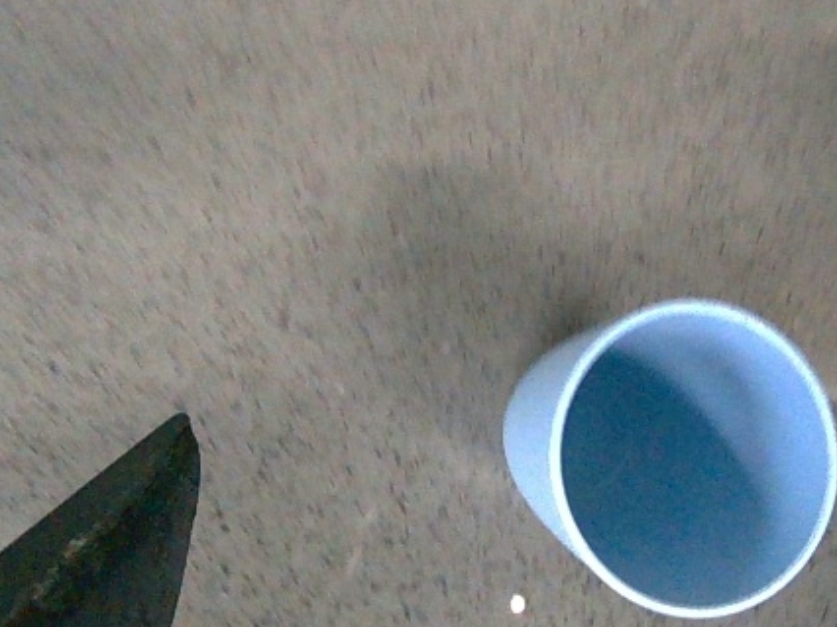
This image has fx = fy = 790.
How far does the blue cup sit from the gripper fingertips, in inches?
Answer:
5.5
